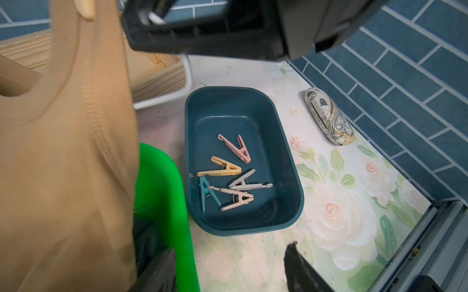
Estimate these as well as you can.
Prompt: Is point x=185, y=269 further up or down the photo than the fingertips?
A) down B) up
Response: A)

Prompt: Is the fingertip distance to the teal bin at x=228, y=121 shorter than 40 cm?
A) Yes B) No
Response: A)

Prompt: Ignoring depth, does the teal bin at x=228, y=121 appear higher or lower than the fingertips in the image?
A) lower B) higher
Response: B)

